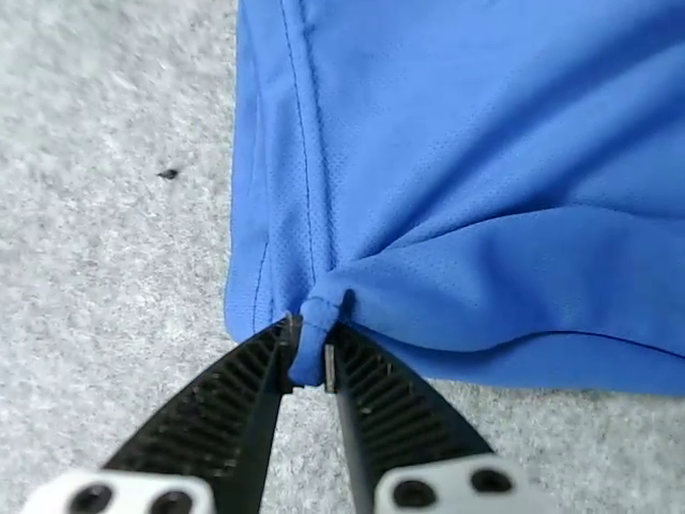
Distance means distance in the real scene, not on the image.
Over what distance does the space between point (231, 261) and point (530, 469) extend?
12.0 centimetres

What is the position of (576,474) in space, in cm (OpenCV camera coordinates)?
(8.0, 7.3, 15.9)

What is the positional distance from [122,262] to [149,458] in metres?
0.10

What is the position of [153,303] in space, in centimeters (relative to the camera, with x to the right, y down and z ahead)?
(-6.2, 1.8, 17.2)

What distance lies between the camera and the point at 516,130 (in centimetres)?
13.7

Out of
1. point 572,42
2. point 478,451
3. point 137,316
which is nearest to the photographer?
point 478,451

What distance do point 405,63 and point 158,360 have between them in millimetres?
129

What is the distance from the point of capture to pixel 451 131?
0.14 meters

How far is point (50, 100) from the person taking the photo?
0.548 feet

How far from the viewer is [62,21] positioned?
0.16 meters

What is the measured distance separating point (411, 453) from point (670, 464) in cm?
12.6

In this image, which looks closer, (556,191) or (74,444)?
(556,191)

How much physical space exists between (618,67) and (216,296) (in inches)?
5.48

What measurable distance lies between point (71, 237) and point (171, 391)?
0.214ft

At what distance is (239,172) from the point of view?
0.16 m

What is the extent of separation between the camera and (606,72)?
13.3 cm

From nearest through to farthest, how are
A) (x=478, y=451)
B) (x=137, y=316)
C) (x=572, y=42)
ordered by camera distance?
(x=478, y=451), (x=572, y=42), (x=137, y=316)

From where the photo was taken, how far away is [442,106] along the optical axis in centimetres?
14.0

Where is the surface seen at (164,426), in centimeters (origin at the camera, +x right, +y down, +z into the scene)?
(-3.0, 3.1, 8.8)

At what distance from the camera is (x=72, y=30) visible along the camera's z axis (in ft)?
0.53

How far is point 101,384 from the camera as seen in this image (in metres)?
0.18

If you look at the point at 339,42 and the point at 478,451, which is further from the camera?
the point at 339,42
